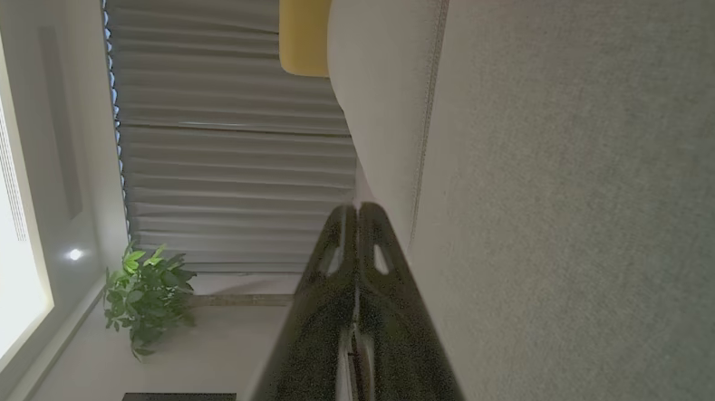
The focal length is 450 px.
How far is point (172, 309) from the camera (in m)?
3.522
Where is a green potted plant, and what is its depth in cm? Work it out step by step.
Location: (148, 296)
Endpoints: (105, 298), (189, 302)
Size in pixels = √((189 - 105)² + (302 - 298)²) = 84 px
Actual size ≈ 62.7 cm
Distance from the camera = focal length · actual size / size in pixels = 450 · 62.7 / 84 = 335.9 cm
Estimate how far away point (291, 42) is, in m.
2.787
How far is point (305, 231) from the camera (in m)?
4.248
